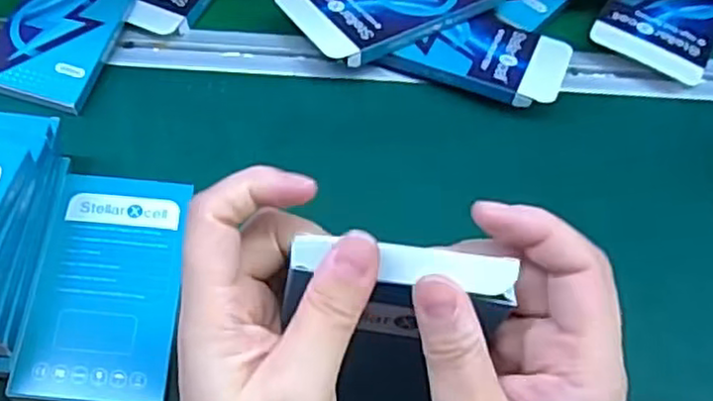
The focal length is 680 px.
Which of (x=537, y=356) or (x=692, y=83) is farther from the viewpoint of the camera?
(x=692, y=83)

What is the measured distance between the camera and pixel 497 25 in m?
0.52

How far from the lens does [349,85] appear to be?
48.6cm

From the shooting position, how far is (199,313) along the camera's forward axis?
0.751 feet

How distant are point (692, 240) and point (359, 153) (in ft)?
0.66

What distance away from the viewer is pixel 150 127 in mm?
436

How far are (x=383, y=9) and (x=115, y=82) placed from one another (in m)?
0.20

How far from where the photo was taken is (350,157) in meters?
0.45

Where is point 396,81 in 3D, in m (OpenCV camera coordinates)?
(0.025, -0.084, 0.493)

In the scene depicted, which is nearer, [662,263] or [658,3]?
[662,263]

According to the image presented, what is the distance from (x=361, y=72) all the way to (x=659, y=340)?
0.792ft

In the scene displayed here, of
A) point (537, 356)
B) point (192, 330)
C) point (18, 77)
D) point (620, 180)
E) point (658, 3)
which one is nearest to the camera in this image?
point (192, 330)

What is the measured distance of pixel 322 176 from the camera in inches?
17.42

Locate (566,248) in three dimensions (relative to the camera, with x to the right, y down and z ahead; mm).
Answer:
(68, 16, 249)

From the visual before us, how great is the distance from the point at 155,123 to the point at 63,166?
74 millimetres

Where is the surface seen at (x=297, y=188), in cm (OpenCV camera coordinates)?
(-2.1, -0.4, 24.0)

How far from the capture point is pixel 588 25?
530mm

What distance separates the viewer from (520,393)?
25.3 cm

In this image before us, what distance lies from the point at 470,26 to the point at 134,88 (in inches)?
9.63

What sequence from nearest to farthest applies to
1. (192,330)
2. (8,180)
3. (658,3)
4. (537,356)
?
(192,330)
(537,356)
(8,180)
(658,3)

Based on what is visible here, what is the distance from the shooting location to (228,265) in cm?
23.2

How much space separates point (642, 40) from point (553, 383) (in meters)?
0.35

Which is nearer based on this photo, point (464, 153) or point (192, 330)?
point (192, 330)
